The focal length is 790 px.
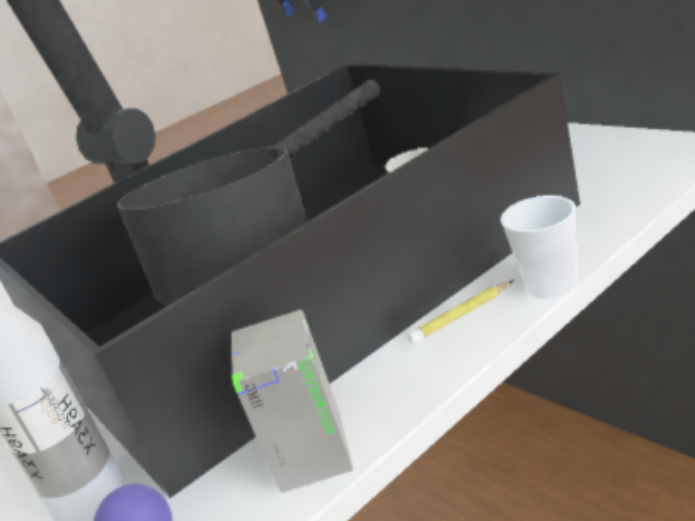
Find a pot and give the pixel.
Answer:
(227, 213)

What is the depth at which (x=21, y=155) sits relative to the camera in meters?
2.305

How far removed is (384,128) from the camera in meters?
1.223

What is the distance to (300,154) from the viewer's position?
1.201 m

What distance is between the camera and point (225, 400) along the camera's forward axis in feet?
2.434

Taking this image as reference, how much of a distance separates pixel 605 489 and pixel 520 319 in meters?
0.706

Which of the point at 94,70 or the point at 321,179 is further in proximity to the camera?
the point at 321,179

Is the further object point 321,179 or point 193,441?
point 321,179

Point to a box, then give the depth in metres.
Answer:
(290, 400), 0.654 metres

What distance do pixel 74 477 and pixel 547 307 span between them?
0.493 m

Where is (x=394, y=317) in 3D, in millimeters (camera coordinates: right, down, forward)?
(50, 61, 850)

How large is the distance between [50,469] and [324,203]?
628mm

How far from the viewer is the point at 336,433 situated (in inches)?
26.62

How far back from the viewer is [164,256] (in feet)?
2.704

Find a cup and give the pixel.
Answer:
(544, 247)

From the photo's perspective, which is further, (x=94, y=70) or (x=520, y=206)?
(x=94, y=70)

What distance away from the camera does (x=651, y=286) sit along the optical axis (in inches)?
50.00

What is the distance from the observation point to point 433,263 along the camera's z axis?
2.842 ft

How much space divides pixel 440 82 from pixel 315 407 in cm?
56.6

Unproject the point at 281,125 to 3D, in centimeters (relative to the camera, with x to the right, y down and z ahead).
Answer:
(-9.7, -20.0, 117.0)
